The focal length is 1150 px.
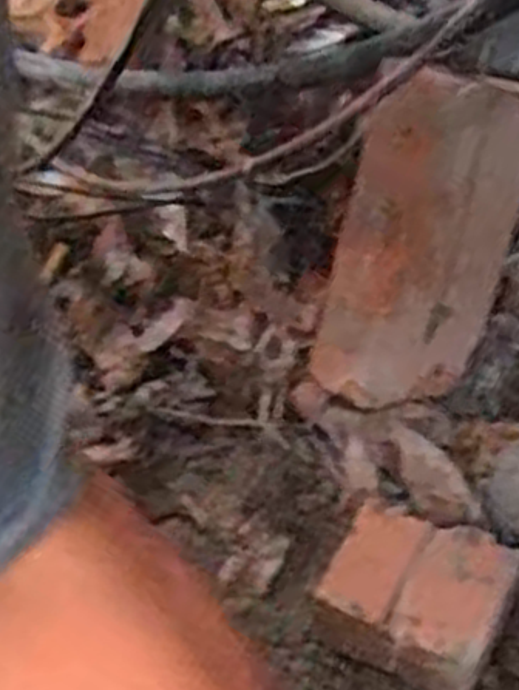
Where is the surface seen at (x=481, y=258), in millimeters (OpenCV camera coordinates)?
(140, -55, 719)

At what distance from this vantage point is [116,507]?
411 millimetres

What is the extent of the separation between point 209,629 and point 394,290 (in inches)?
12.74

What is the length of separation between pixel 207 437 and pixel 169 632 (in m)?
0.32

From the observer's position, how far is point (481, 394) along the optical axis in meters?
0.74

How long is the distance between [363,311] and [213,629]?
12.81 inches

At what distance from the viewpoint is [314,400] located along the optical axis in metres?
0.72

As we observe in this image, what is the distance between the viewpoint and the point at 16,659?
15.55 inches

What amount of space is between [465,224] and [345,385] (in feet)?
0.40

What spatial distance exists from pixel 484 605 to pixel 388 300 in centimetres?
18.5

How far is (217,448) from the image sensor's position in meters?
0.72

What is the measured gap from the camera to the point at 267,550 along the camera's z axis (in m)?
0.69

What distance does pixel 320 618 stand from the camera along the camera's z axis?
637mm

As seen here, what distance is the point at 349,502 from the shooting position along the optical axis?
0.69m

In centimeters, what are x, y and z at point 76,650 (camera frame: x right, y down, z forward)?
(-6.0, 10.1, 39.6)

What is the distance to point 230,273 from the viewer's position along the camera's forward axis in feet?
2.65

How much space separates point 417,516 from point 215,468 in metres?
0.13

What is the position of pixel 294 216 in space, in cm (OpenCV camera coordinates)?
(2.4, -8.9, 79.2)
